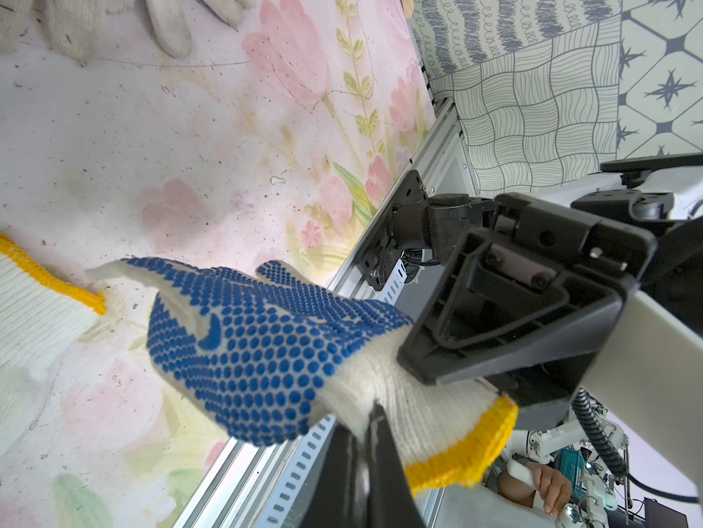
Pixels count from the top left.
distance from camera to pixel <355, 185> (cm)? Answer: It's 40 cm away.
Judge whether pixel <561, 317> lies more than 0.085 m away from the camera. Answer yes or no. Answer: yes
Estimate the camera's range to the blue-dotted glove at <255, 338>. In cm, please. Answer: The blue-dotted glove at <255, 338> sits about 10 cm away.
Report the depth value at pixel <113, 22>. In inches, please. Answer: Roughly 8 in from the viewpoint.
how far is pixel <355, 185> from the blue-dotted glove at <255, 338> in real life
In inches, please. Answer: Just about 13 in.
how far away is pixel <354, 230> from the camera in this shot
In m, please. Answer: Pixel <354, 230> sits about 0.41 m away.
